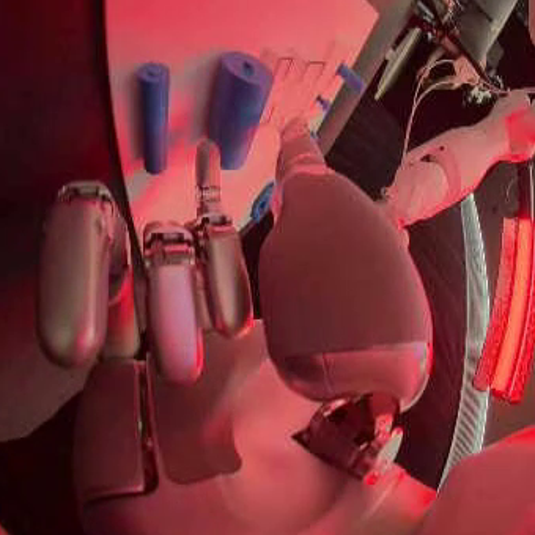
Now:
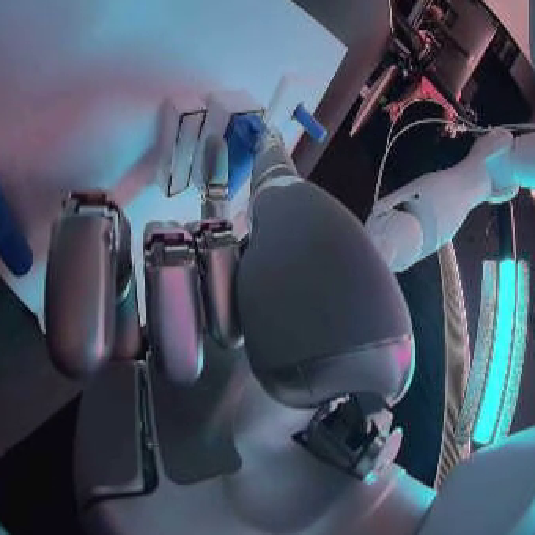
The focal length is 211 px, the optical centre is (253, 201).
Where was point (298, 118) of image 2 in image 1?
[340, 74]
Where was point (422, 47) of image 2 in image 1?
[445, 11]
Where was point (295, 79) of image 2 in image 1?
[339, 40]
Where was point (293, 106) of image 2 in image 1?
[337, 63]
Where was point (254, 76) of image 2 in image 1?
[315, 37]
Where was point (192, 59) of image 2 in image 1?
[283, 22]
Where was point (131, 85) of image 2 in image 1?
[248, 36]
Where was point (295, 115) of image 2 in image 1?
[338, 71]
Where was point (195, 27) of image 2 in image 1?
[288, 0]
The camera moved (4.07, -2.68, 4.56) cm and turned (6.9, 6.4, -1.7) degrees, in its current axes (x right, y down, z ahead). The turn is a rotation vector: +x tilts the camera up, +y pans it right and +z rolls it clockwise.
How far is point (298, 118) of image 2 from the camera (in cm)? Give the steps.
Match in image 1: (340, 74)
Lens distortion: too large to triangulate
Depth by eye ~ 23.5 cm
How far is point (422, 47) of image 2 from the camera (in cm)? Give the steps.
Match in image 1: (445, 11)
Lens distortion: too large to triangulate
Depth by eye ~ 40.4 cm
